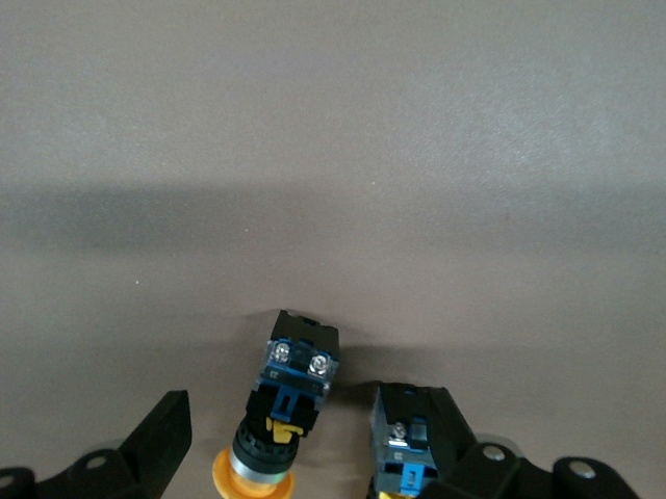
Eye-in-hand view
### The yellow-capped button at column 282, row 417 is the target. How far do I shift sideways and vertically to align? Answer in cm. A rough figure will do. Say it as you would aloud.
One centimetre left, then zero centimetres down

